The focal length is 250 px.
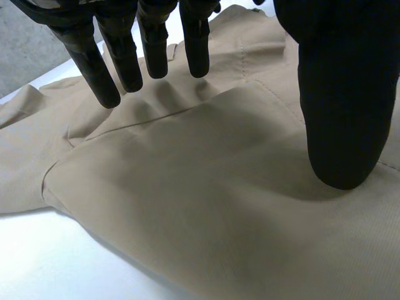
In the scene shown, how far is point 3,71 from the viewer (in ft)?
2.07

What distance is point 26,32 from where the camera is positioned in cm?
64.7

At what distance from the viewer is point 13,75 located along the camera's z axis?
0.65m

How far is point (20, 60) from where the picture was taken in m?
0.65

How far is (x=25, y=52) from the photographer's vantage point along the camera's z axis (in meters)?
0.66

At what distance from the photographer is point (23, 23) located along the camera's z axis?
0.64 metres

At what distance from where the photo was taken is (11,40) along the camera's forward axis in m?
0.63

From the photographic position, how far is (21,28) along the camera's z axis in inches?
25.15

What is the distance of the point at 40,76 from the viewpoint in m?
0.68
